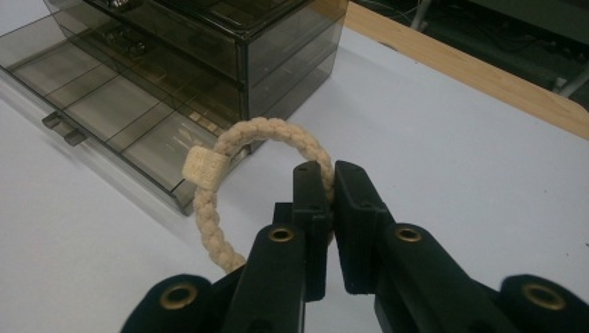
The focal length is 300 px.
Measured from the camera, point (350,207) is 72 mm away.
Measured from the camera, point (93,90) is 265 mm away.
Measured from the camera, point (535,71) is 1534 mm away.
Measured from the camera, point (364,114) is 286 mm away.
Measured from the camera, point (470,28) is 1713 mm away.
